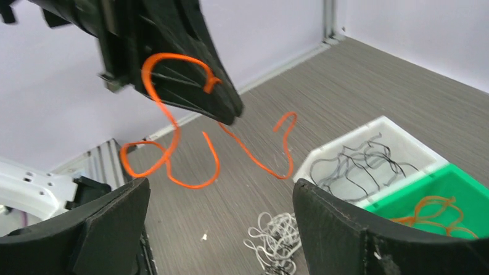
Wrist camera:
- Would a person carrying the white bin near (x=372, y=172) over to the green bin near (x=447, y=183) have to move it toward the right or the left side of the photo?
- Right
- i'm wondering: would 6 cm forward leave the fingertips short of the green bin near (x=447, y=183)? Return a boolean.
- True
